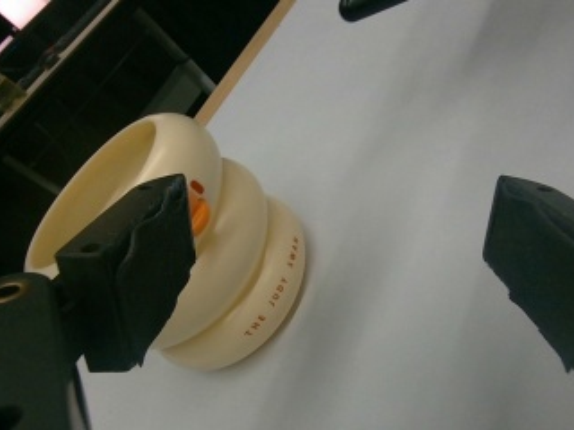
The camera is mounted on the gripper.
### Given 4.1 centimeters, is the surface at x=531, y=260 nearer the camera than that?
no

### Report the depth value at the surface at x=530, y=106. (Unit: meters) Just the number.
0.178

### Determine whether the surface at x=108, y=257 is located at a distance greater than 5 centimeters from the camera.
yes

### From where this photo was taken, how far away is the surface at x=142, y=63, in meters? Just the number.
1.700

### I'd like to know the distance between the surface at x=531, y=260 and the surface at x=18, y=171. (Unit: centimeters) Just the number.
164.2

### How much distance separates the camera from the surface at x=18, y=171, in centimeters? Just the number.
139.6

